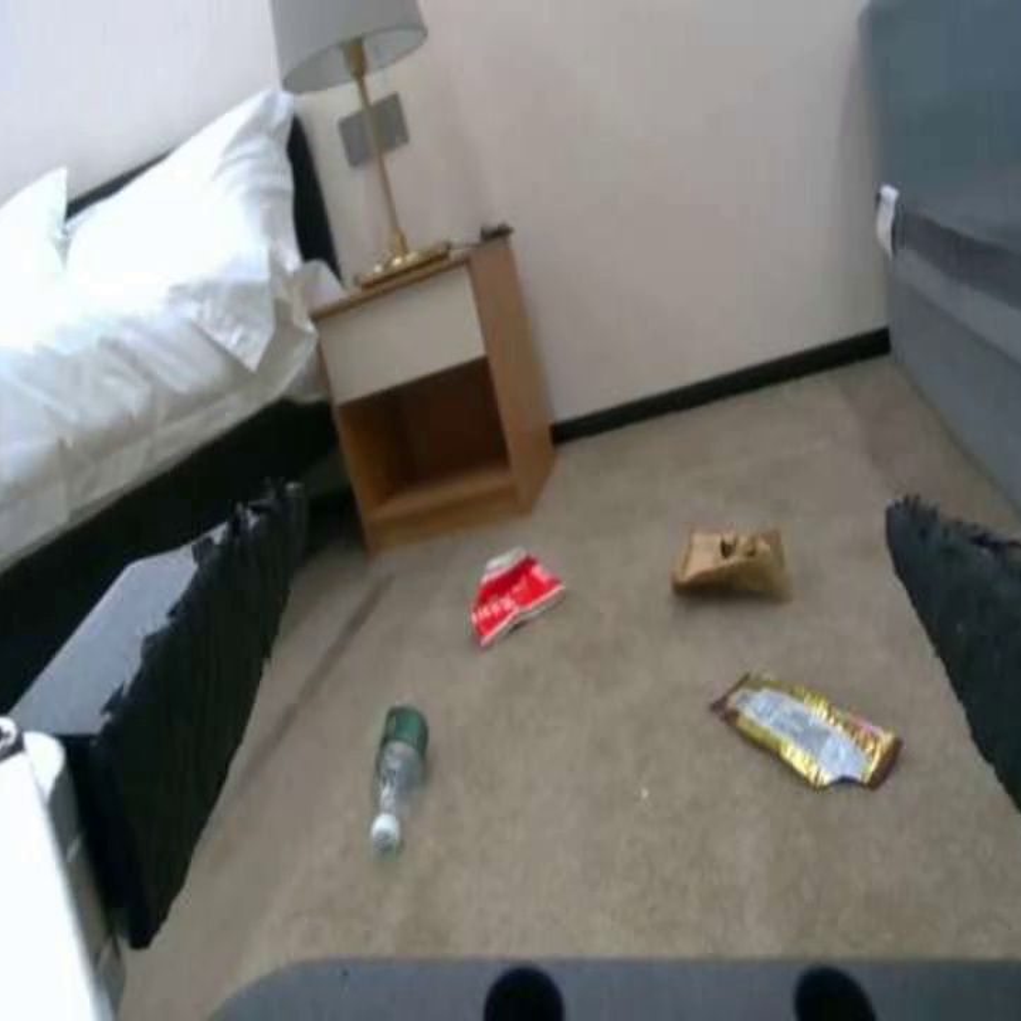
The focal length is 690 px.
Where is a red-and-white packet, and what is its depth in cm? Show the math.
Pixel: (519, 590)
Opposite edges: (471, 615), (545, 568)
Size in pixels = √((545 - 471)² + (615 - 568)²) = 88 px
True size ≈ 14.3 cm
Distance = focal length · true size / size in pixels = 690 · 14.3 / 88 = 112.1 cm
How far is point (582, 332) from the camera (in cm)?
177.8
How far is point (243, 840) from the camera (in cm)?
88.1
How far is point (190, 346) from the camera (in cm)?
119.4
